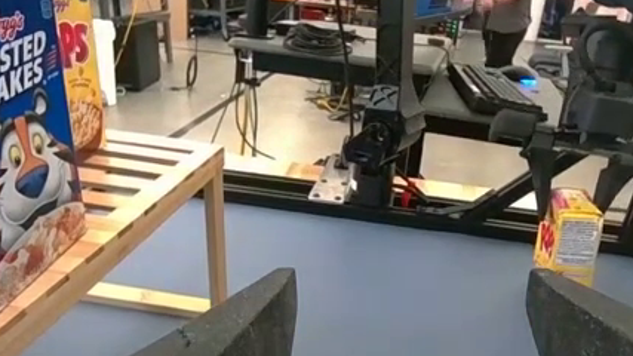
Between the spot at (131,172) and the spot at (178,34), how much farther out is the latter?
around 499.7cm
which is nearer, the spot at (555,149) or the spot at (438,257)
the spot at (555,149)
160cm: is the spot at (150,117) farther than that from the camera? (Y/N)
Y
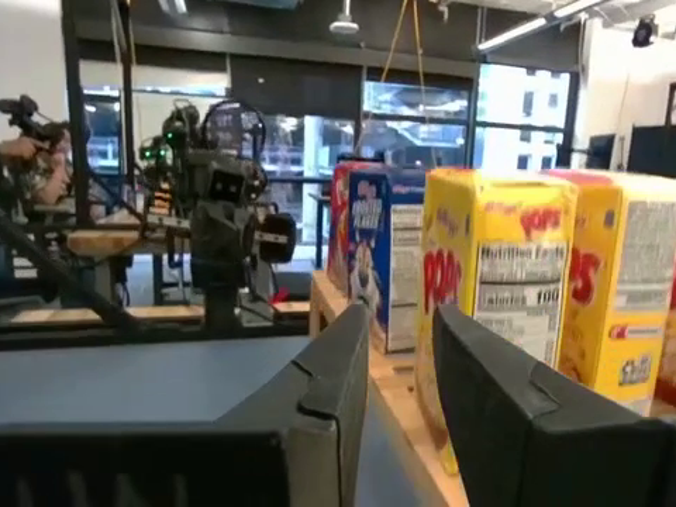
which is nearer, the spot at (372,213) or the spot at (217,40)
the spot at (372,213)
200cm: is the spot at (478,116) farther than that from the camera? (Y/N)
Y
